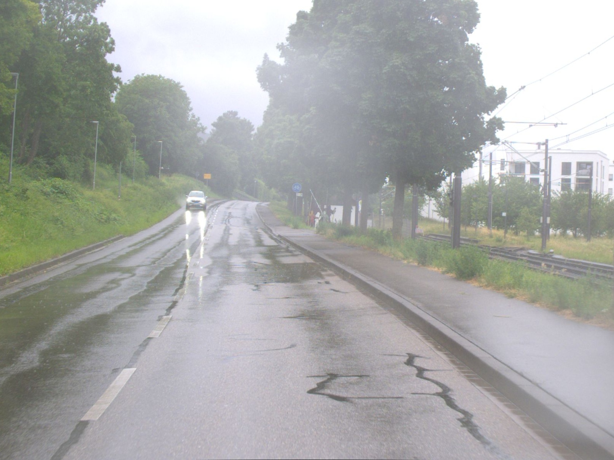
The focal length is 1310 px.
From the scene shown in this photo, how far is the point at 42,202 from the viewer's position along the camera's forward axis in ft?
155

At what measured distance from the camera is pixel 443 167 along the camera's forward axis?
43.4 meters

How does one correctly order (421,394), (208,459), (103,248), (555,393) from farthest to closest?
(103,248)
(421,394)
(555,393)
(208,459)

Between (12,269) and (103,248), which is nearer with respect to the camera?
(12,269)

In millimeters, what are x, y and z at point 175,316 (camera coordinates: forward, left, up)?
(18155, 1821, -1185)

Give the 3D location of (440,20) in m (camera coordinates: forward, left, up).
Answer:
(45.19, -4.59, 7.16)

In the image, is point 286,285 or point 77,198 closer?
point 286,285

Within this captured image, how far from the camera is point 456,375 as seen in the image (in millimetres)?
12374

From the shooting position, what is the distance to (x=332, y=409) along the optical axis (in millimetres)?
10037

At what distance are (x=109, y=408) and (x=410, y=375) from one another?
3.36m

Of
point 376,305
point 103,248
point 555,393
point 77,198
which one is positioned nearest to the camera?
point 555,393

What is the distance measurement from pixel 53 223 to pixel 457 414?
32.6m

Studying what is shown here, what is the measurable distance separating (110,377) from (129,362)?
1.01 meters

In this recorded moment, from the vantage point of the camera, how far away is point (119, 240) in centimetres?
4857

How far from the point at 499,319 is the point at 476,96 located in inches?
1057

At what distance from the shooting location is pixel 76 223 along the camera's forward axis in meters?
45.6

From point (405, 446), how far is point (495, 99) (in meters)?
34.6

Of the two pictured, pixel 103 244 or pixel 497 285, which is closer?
pixel 497 285

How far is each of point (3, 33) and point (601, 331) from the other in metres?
31.5

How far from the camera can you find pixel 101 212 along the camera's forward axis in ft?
186

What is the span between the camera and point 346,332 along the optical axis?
1650cm

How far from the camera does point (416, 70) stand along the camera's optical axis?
42.0m

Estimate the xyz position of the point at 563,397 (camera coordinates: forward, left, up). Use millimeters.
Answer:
(9922, -1934, -1254)
